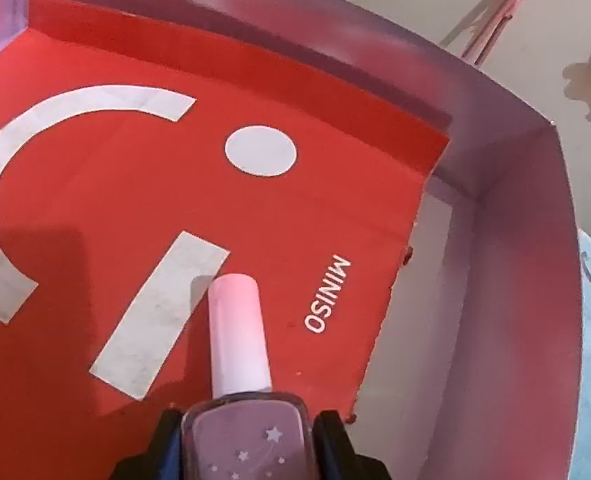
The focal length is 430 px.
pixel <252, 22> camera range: 19 centimeters.
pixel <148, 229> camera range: 16 centimeters.
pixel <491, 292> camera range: 16 centimeters.
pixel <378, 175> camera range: 20 centimeters.
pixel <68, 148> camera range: 17 centimeters.
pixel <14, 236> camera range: 14 centimeters.
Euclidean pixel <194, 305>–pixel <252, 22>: 14 centimeters.
